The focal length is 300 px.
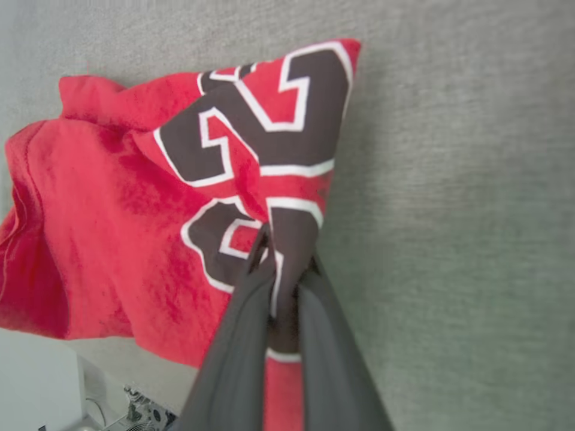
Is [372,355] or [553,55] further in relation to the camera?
[372,355]

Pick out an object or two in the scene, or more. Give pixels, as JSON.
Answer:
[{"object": "garment", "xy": [105, 210]}]

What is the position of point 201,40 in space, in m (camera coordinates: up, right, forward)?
(0.088, -0.043, 0.142)

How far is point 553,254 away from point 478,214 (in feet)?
0.075

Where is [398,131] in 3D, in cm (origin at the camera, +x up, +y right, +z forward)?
(2.9, 3.8, 10.3)

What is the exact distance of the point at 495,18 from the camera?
86 millimetres

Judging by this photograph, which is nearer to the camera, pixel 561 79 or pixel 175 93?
pixel 561 79

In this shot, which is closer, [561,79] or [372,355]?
[561,79]

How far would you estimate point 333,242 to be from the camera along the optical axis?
0.119m

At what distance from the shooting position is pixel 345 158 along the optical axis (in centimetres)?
11.3

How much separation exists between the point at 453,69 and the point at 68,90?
0.219m

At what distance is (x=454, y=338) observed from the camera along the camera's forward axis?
4.05 inches

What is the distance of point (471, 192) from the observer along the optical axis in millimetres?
95

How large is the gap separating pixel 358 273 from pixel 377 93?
0.222 feet

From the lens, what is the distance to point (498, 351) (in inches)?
3.82

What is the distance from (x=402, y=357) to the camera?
0.370 feet

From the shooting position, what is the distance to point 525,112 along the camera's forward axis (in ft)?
0.280

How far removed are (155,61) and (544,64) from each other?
17.5 cm
